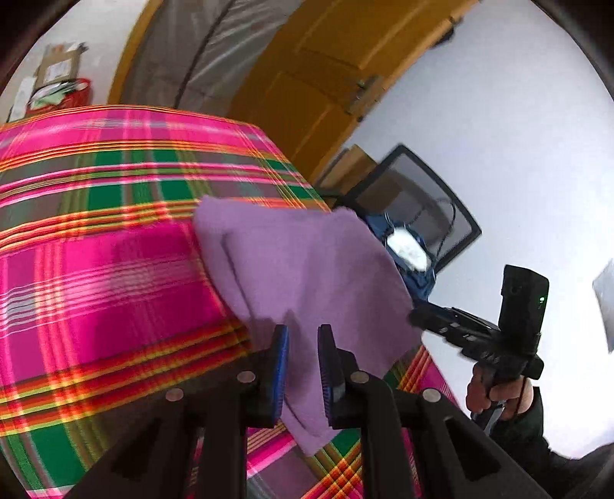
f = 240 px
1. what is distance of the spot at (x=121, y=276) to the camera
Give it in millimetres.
138mm
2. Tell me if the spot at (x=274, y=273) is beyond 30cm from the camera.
no
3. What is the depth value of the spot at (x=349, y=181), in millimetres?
980mm
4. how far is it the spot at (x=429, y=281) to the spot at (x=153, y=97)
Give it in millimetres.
1677mm
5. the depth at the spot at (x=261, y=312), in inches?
5.8in
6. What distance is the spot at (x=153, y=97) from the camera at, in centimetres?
89.9cm
